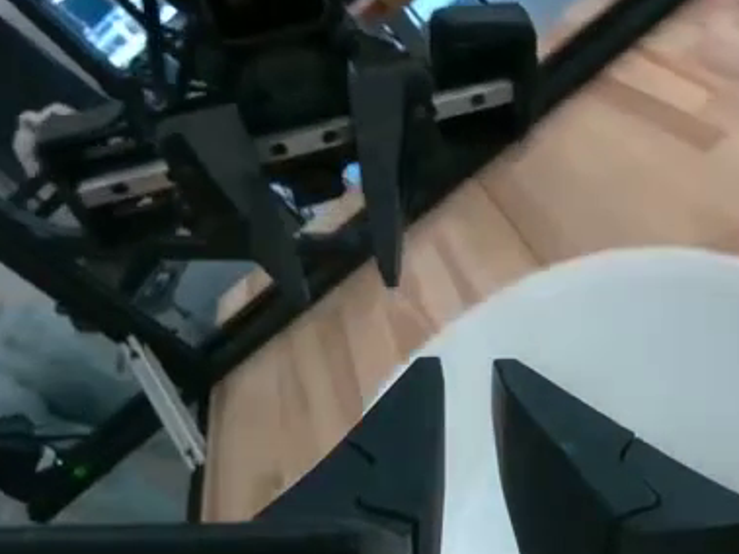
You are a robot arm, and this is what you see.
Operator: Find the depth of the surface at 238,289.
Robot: I'd say 82.9 centimeters.
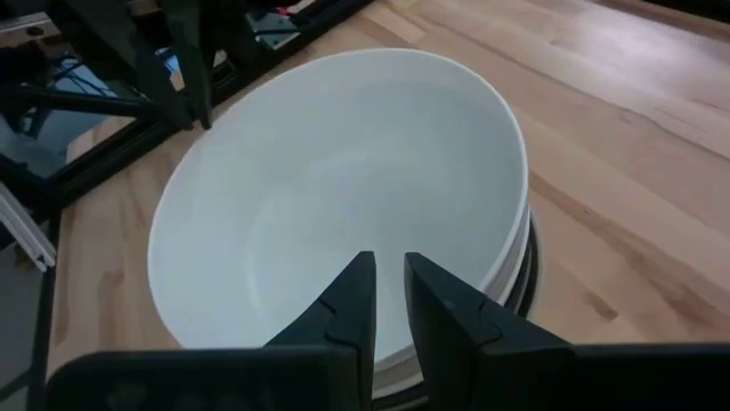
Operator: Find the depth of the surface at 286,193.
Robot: I'd say 21.5 centimeters.
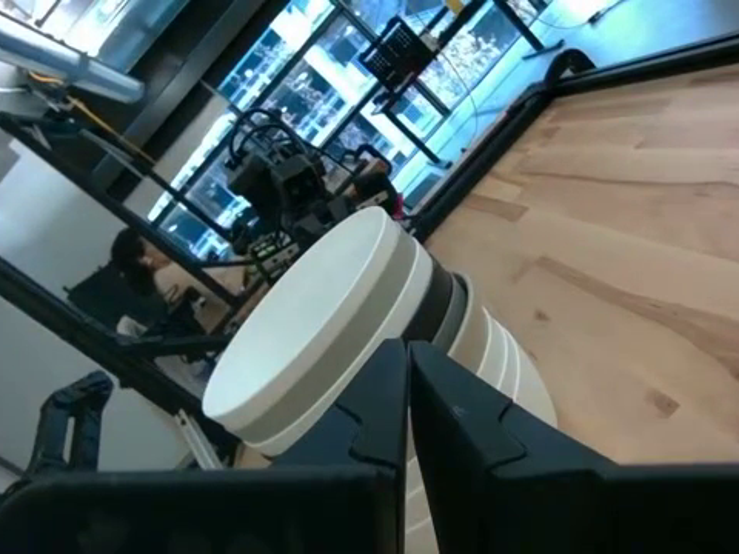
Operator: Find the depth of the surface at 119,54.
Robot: I'd say 405.1 centimeters.
